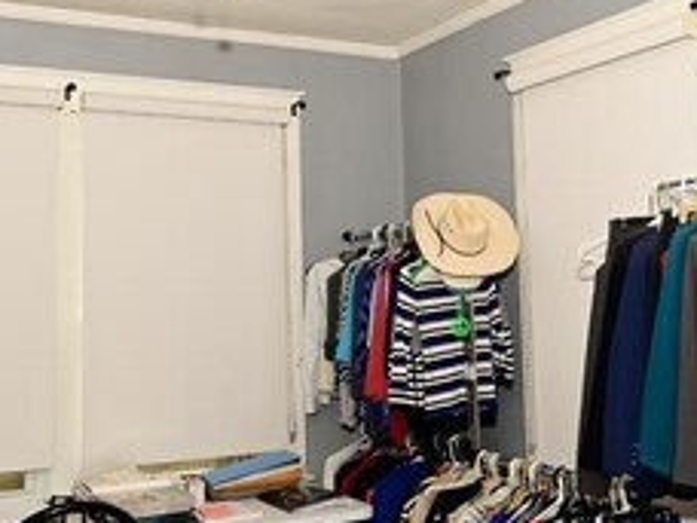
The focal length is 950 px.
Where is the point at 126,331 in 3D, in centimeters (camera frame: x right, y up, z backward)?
(-90, -30, -395)

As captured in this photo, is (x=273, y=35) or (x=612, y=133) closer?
(x=612, y=133)

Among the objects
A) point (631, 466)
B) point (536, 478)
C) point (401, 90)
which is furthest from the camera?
point (401, 90)

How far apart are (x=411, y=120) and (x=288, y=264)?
3.00 ft

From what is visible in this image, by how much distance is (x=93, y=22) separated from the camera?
4.04m

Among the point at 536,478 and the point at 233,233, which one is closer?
the point at 536,478

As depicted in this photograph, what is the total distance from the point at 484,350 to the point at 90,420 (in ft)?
5.27

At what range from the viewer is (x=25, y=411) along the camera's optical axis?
375 cm

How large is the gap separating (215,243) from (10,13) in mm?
1190

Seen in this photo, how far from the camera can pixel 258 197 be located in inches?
168

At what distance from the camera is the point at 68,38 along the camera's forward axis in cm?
401

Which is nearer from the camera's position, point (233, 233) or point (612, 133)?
point (612, 133)

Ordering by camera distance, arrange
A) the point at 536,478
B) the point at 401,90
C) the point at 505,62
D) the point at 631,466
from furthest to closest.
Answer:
the point at 401,90 > the point at 505,62 > the point at 536,478 > the point at 631,466

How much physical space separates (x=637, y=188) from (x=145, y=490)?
2119 millimetres

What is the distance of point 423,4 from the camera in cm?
396

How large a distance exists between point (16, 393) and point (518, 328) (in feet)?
6.48

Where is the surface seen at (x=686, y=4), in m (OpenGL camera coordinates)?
(1.06, 0.79, -2.95)

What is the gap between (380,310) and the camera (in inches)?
145

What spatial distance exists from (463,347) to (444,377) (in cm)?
14

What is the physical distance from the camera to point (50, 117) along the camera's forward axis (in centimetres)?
393

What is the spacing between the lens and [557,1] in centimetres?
355

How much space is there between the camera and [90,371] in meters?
3.87

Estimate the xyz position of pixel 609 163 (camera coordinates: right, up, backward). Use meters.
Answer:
(0.91, 0.33, -3.26)
